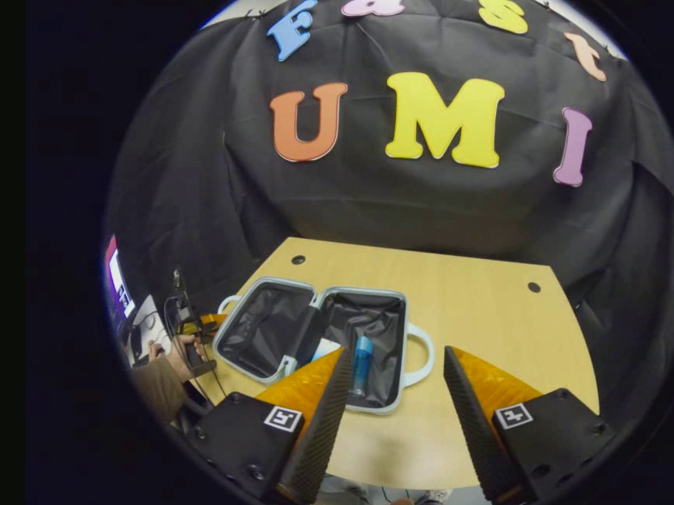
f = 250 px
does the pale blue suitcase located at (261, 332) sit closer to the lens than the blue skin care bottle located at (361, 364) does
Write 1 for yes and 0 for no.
0

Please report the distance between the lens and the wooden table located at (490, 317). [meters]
0.549

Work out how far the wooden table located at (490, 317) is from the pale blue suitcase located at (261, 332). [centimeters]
60.3

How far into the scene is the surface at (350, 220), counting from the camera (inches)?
36.3

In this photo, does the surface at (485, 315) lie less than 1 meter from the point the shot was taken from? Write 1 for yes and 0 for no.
1

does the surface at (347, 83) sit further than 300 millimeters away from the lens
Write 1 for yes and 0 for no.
1

